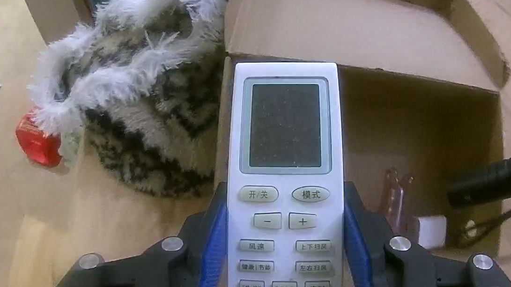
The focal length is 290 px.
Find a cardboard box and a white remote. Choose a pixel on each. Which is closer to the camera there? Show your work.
Cardboard box: pixel (425, 72), depth ≈ 24.3 cm
White remote: pixel (284, 256), depth ≈ 9.5 cm
Compare the depths: 9.5 < 24.3
Closer to the camera: white remote
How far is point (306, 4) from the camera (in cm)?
29.6
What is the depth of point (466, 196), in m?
0.119
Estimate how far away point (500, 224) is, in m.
0.224
